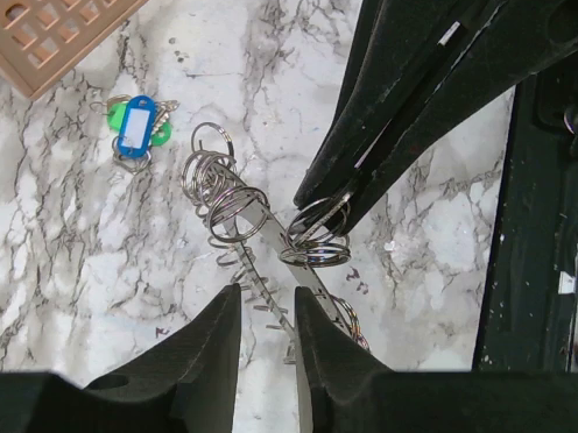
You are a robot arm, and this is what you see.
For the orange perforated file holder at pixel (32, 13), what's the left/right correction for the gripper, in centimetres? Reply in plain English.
To be in line with the orange perforated file holder at pixel (32, 13), the fingertips should slide 15.8 cm to the left.
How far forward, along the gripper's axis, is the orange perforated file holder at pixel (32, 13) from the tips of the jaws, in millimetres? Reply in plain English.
The remaining forward travel before the fingers are even with the orange perforated file holder at pixel (32, 13) is 218 mm.
